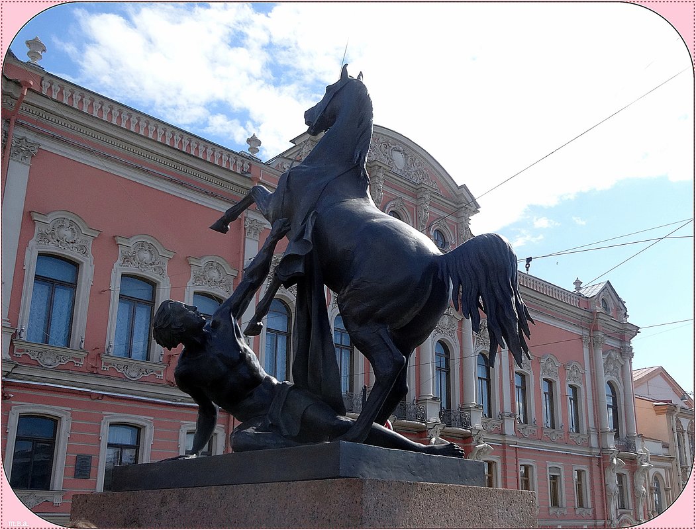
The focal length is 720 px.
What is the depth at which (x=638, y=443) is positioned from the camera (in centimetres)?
2606

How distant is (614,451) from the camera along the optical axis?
81.3ft

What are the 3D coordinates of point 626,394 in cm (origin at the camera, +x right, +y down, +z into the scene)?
(1017, 472, 2644)

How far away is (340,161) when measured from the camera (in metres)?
3.97

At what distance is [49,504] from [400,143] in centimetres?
1326

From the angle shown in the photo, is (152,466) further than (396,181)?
No

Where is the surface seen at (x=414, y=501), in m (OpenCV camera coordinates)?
(0.24, 0.88, 2.67)

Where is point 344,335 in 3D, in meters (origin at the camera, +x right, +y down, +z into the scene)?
(-0.10, 1.76, 17.92)

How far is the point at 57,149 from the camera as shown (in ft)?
44.5

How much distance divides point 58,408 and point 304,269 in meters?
10.5

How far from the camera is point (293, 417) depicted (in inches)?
133

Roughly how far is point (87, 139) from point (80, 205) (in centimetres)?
134

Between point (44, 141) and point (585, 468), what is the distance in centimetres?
1957

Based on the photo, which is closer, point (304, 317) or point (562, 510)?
point (304, 317)

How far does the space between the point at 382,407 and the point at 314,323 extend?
1.94ft

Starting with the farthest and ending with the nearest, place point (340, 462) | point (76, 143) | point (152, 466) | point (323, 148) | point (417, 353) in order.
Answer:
point (417, 353) → point (76, 143) → point (323, 148) → point (152, 466) → point (340, 462)

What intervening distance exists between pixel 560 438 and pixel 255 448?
22125 mm

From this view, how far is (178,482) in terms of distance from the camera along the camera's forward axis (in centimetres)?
326

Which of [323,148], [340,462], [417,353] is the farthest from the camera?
[417,353]

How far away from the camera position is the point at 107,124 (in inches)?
557

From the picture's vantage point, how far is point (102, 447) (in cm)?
1288

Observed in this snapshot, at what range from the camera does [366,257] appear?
336 centimetres

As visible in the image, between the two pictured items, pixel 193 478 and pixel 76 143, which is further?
pixel 76 143
